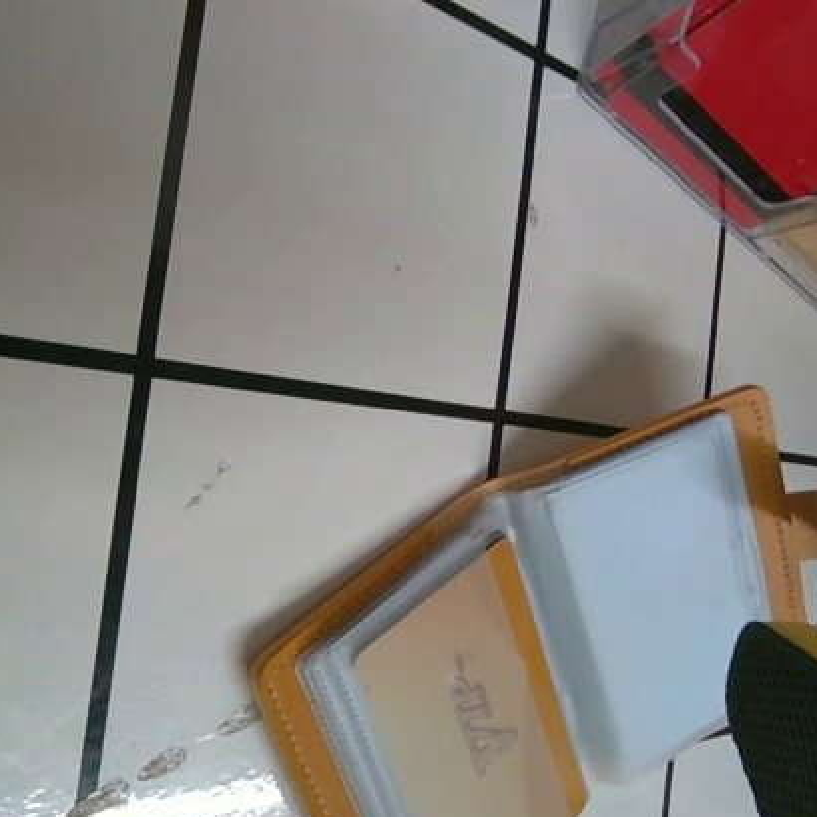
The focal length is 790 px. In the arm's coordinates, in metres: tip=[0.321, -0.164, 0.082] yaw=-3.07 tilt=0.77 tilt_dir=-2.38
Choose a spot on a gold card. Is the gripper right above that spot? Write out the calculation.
Gold card: pixel (459, 690)
Spot straight below the gripper: (123, 547)
Offset right in the image ≈ 0.078 m
Offset up in the image ≈ -0.042 m
Image right, in the arm's axes = (cos(yaw), sin(yaw)) = (cos(-3.07), sin(-3.07)) = (-0.997, -0.072)
Image up, in the arm's axes = (-sin(yaw), cos(yaw)) = (0.072, -0.997)
Move = offset right × image right + offset up × image up = 0.078 × (-0.997, -0.072) + (-0.042) × (0.072, -0.997) = (-0.081, 0.036) m
New position = tip + move = (0.321, -0.164) + (-0.081, 0.036) = (0.240, -0.128) m
Distance to move = √((-0.081)² + 0.036²) = 0.089 m
Lined up (within 0.02 m)? 0.089 ≥ 0.02, so no
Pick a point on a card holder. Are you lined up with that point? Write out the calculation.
Card holder: pixel (676, 507)
Spot straight below the gripper: (123, 547)
Offset right in the image ≈ 0.140 m
Offset up in the image ≈ -0.002 m
Image right, in the arm's axes = (cos(yaw), sin(yaw)) = (cos(-3.07), sin(-3.07)) = (-0.997, -0.072)
Image up, in the arm's axes = (-sin(yaw), cos(yaw)) = (0.072, -0.997)
Move = offset right × image right + offset up × image up = 0.140 × (-0.997, -0.072) + (-0.002) × (0.072, -0.997) = (-0.140, -0.008) m
New position = tip + move = (0.321, -0.164) + (-0.140, -0.008) = (0.181, -0.172) m
Distance to move = √((-0.140)² + (-0.008)²) = 0.140 m
Lined up (within 0.02 m)? 0.140 ≥ 0.02, so no
